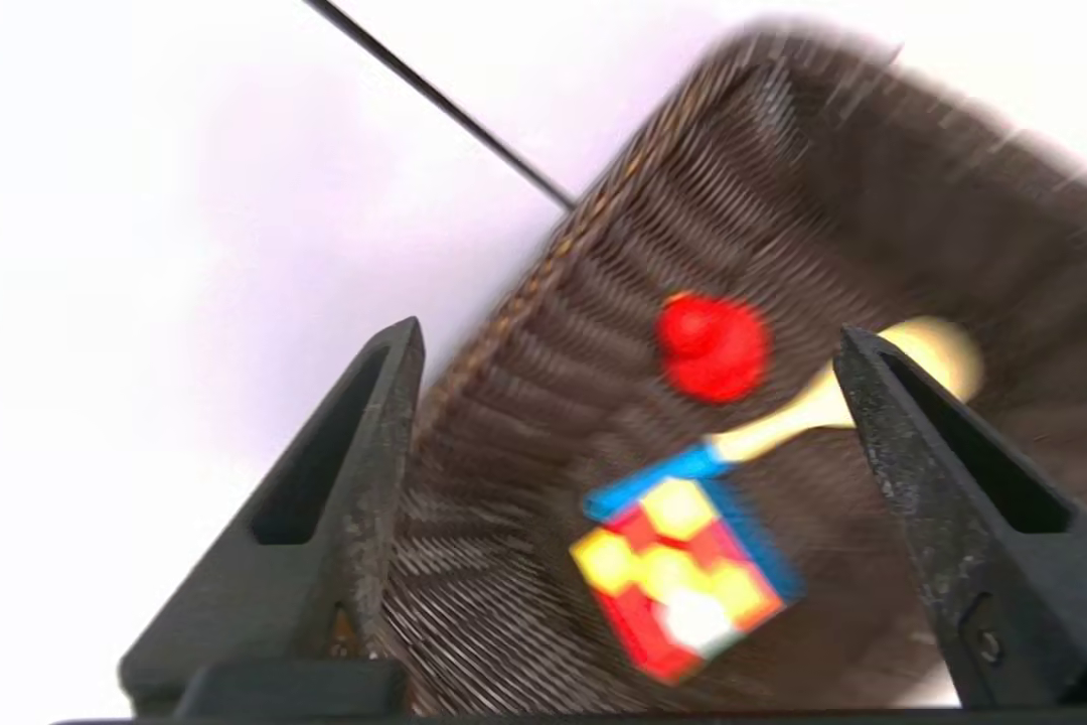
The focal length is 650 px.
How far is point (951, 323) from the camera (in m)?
0.28
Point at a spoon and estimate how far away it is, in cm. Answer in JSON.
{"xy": [794, 419], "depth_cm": 30.1}
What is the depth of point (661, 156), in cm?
26.1
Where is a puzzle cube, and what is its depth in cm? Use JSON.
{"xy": [682, 574], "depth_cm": 24.8}
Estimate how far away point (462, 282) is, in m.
0.27
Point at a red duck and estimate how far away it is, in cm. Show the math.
Pixel: (712, 347)
Endpoints: (657, 339), (767, 361)
Apparent size = √((767 - 657)² + (361 - 339)²) = 112 px
Actual size ≈ 5.4 cm
Distance from the camera = focal length · actual size / apparent size = 650 · 5.4 / 112 = 31.3 cm
